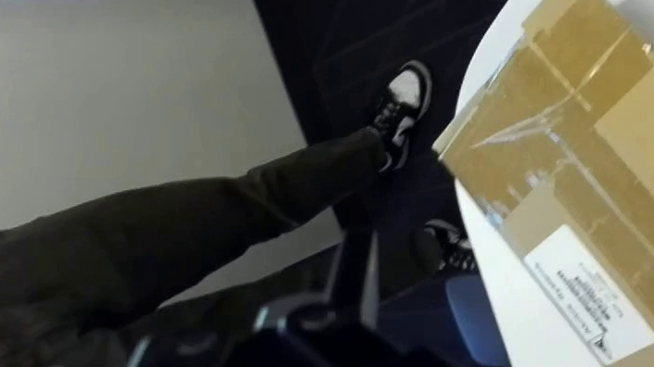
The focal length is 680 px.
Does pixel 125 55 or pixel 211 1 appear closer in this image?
pixel 125 55

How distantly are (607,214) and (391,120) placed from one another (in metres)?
1.26

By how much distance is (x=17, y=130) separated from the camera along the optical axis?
1.45m

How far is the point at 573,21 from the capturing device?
1.004 feet

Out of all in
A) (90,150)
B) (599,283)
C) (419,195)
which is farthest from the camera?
(419,195)

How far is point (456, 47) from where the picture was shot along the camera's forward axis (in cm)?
143.5

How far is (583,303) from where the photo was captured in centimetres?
36.7

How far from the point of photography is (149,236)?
112.0cm

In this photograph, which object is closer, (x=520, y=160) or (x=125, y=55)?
(x=520, y=160)

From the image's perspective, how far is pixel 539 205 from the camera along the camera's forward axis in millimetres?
365

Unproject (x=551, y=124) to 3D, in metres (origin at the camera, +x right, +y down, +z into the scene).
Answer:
(0.113, -0.030, 0.332)

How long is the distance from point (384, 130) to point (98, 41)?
2.142 feet

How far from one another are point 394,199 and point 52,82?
2.653 feet

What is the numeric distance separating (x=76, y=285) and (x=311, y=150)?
57.2 centimetres

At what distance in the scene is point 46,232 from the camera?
1068 mm

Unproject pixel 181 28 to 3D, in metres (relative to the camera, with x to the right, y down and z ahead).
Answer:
(-0.339, -0.370, 1.685)

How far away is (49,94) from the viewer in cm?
149.3

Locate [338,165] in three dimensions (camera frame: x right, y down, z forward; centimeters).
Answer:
(2.7, -3.9, 146.1)

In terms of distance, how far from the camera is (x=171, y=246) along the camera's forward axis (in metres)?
1.14

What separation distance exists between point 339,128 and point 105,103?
56.7cm

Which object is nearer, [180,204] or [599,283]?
[599,283]

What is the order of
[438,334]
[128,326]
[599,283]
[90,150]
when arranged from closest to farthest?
[599,283], [128,326], [90,150], [438,334]

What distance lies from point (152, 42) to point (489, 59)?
4.394 ft
